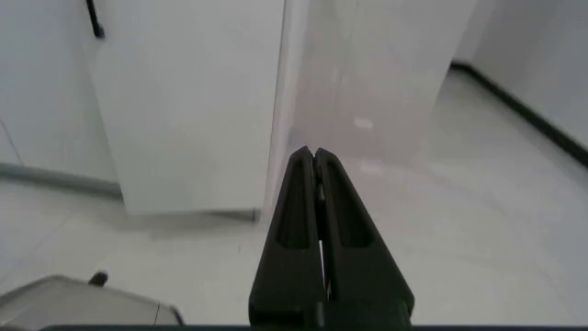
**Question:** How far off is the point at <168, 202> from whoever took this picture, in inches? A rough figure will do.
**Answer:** The depth is 36 in.

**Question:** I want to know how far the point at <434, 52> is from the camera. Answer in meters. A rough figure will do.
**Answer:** 1.16 m or so.

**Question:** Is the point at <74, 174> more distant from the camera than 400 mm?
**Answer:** yes

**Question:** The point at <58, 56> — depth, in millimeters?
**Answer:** Maybe 726 mm.

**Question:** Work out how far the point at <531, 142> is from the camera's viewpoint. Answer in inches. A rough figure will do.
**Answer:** That's 61 in.

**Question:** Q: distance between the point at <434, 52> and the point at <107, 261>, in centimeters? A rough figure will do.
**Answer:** I'd say 134 cm.

